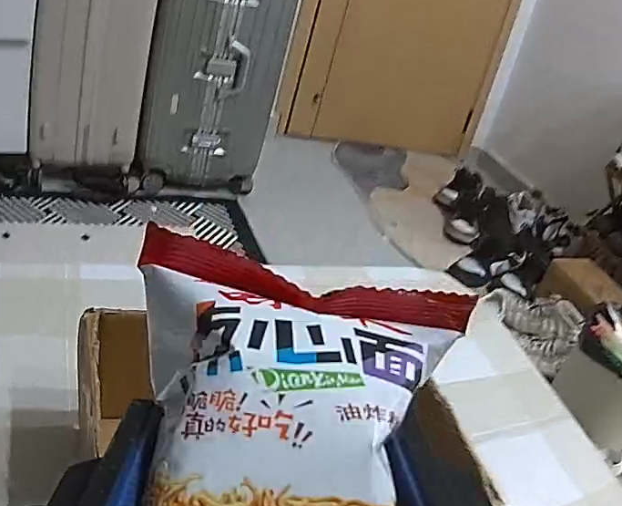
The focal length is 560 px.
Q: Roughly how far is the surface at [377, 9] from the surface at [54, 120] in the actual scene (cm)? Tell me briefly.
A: Straight line: 145.6 cm.
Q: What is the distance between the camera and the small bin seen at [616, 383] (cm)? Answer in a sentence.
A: I'd say 99.0 cm.
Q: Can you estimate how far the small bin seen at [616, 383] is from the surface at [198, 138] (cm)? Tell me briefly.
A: ~128.6 cm
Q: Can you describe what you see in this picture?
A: A white and red snack bag with Chinese writing is held between dark gripper fingers in front of an open cardboard box, with suitcases, a wooden door and a pile of shoes in the background.
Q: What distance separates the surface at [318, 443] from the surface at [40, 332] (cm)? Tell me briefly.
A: ~42.4 cm
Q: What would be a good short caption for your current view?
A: Gripper holding a noodle snack bag
